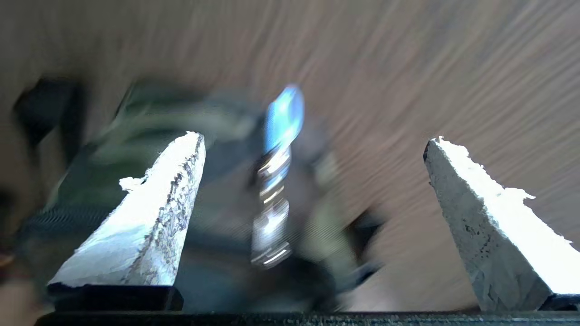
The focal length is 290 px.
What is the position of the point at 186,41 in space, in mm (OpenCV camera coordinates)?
(-90, -107, 251)

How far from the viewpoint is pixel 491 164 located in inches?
13.02

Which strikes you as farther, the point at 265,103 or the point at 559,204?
the point at 559,204

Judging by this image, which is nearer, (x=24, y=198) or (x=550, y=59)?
(x=550, y=59)

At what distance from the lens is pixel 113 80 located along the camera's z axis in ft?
0.896

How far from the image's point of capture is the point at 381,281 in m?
0.499

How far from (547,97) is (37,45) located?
47.3 cm

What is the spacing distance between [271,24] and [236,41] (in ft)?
0.111

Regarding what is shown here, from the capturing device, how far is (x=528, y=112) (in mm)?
288

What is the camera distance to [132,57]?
0.853 feet

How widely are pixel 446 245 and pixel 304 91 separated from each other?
1.084 feet

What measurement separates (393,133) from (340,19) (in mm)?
129

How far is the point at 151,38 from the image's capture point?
24.9 centimetres

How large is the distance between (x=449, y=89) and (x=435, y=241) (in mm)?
248

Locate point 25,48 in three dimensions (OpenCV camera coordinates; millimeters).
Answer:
(-234, -102, 255)

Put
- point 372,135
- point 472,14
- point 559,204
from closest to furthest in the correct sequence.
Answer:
point 472,14, point 372,135, point 559,204

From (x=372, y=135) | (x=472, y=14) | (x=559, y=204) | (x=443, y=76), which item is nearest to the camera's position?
(x=472, y=14)

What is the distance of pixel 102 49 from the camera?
10.06 inches

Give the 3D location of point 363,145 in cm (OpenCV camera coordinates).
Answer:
(8.0, -2.0, 31.7)

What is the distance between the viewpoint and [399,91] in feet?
0.906

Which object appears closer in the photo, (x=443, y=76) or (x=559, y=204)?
(x=443, y=76)

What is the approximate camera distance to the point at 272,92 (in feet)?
0.917

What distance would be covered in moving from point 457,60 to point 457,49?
0.42 inches
